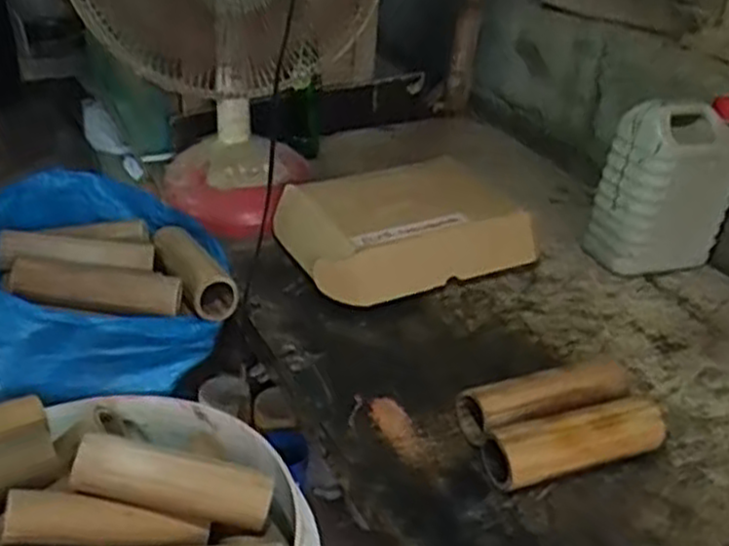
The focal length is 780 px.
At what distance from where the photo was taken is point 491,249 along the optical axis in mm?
1003

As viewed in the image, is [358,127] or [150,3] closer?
[150,3]

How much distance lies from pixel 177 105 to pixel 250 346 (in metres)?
0.472

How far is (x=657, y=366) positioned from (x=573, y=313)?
0.122 meters

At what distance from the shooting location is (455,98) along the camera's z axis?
5.031ft

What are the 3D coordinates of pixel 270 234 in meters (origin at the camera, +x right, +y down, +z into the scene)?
(-0.134, -0.055, 1.101)

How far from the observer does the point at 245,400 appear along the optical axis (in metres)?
1.439

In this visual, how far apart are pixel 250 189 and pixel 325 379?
1.273ft

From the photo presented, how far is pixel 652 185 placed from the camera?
1.008 metres

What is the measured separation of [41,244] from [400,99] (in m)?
0.762

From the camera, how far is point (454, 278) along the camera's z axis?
3.337 feet

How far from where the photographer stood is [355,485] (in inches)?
28.95

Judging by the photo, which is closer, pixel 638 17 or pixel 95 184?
pixel 95 184

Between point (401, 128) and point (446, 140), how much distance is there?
92 mm

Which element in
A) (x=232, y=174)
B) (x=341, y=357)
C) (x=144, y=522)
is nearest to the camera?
(x=144, y=522)

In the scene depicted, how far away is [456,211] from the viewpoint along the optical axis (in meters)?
1.066

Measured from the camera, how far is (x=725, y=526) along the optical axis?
71.3 centimetres

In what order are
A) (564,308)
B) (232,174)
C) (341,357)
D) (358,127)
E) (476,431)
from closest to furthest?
(476,431)
(341,357)
(564,308)
(232,174)
(358,127)

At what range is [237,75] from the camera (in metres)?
1.083

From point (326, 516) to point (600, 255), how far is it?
2.178 feet

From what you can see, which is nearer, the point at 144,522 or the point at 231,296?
the point at 144,522

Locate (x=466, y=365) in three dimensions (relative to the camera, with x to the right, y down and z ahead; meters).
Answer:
(0.115, 0.104, 0.873)

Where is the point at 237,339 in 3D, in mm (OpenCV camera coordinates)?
(-245, 128, 1491)
